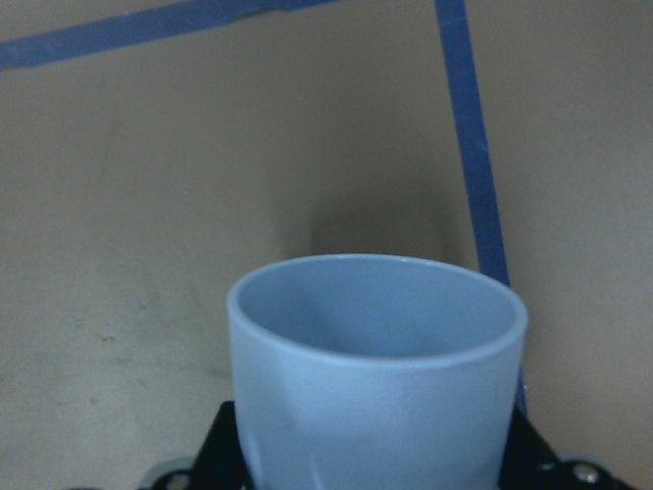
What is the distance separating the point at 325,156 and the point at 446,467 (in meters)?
0.106

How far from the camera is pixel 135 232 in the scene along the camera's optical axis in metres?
0.172

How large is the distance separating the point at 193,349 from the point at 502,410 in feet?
0.363

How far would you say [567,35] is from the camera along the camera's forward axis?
16.6cm

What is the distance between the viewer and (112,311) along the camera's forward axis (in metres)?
0.176

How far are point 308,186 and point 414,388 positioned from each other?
0.089 meters

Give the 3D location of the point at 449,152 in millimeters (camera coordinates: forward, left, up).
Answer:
(170, -44, 34)

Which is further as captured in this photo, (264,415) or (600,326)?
(600,326)

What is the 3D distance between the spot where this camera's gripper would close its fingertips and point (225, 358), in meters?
0.056

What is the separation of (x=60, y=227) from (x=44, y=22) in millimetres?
71

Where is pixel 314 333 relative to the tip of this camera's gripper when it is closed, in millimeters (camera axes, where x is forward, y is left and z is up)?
(1, 17, 28)

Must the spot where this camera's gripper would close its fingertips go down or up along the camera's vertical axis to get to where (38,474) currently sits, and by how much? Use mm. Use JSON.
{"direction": "down", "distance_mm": 31}

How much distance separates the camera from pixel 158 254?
173mm

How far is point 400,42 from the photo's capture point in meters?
0.165

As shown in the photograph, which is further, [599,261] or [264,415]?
[599,261]

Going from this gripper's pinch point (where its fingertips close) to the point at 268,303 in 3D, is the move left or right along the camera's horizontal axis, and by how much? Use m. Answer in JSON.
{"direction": "left", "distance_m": 0.032}

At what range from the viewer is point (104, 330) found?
0.177m

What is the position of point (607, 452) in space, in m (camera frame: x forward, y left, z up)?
(0.186, -0.111, -0.081)

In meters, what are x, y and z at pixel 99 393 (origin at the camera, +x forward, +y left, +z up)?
(0.180, 0.087, -0.056)

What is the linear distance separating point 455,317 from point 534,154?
0.066m

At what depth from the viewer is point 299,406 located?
110 millimetres

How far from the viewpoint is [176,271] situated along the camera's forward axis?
174 millimetres

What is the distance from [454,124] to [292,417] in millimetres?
115

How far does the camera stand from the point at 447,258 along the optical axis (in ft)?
0.577
